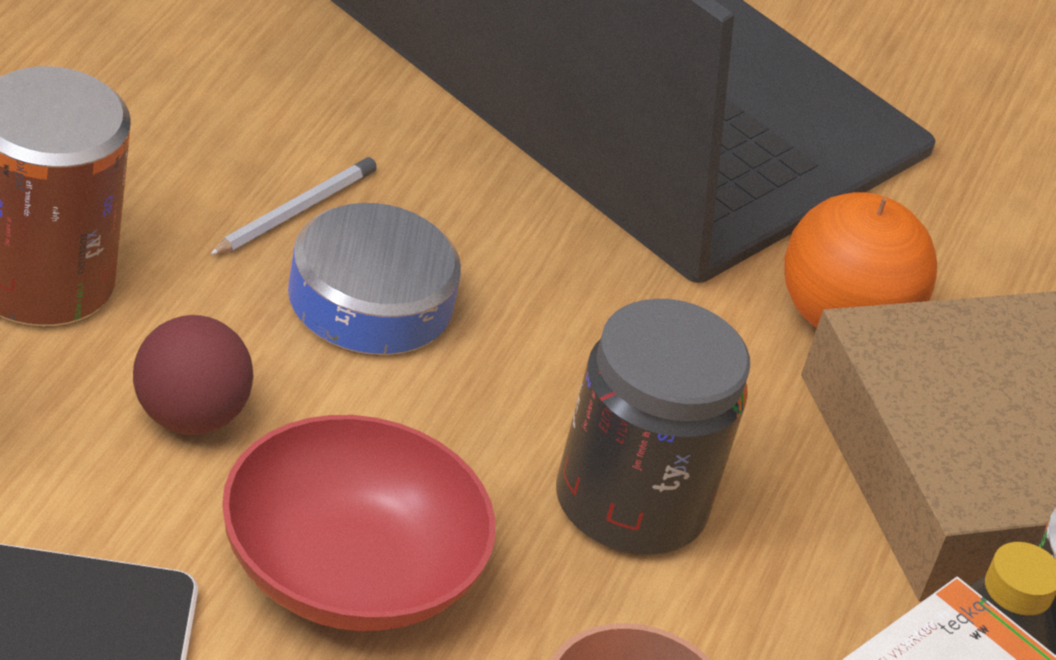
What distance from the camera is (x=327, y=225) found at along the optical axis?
132.6 cm

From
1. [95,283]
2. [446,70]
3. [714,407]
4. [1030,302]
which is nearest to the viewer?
[714,407]

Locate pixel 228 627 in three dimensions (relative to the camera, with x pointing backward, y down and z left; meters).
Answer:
(-1.167, 0.133, 0.133)

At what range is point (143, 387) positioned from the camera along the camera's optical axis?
1.22 meters

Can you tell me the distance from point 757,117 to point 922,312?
20.7 cm

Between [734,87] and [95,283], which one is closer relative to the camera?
[95,283]

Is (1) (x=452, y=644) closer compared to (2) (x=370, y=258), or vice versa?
(1) (x=452, y=644)

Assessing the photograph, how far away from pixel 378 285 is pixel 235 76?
21.8 cm

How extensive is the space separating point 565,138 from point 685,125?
113 mm

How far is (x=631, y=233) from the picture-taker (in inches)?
55.71

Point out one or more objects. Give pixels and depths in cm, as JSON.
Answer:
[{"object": "jar", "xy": [653, 426], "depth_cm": 118.4}, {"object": "bowl", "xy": [357, 521], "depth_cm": 122.2}]

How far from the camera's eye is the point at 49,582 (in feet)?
3.79

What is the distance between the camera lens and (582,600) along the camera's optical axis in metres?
1.22

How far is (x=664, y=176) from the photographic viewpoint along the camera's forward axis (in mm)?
1357

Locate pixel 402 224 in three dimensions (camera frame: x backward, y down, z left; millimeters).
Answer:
(-1337, -54, 64)

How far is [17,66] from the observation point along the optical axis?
1.43 m

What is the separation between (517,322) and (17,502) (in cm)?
28.7

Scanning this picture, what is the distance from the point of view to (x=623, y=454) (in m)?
1.20
